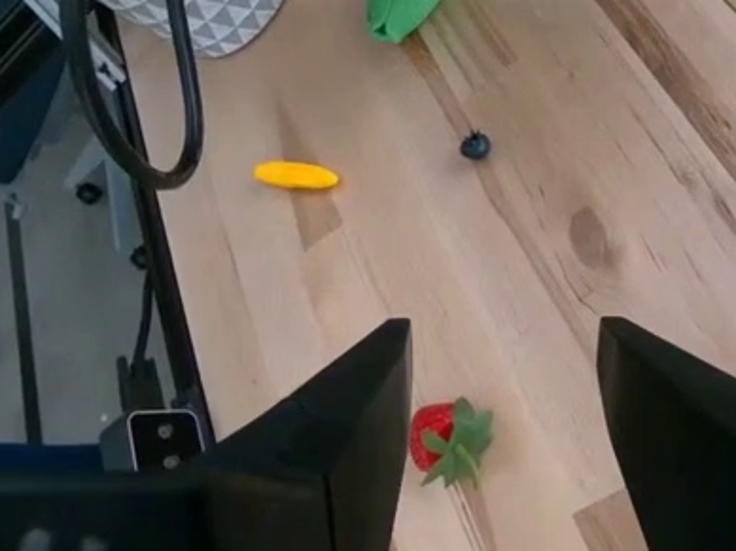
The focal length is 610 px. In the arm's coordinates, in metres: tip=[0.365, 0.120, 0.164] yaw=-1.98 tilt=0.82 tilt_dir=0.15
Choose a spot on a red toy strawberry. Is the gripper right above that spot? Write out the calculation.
Red toy strawberry: at (449, 428)
Where the gripper would land: (688, 393)
Error right in the image ≈ -0.098 m
Error up in the image ≈ -0.014 m
Image right, in the arm's axes = (cos(yaw), sin(yaw)) = (cos(-1.98), sin(-1.98)) = (-0.398, -0.917)
Image up, in the arm's axes = (-sin(yaw), cos(yaw)) = (0.917, -0.398)
Move = error right × image right + error up × image up = -0.098 × (-0.398, -0.917) + (-0.014) × (0.917, -0.398) = (0.026, 0.095) m
Target = tip + move = (0.365, 0.120) + (0.026, 0.095) = (0.391, 0.215) m
Distance to move = √(0.026² + 0.095²) = 0.098 m
Lined up (within 0.02 m)? 0.098 ≥ 0.02, so no
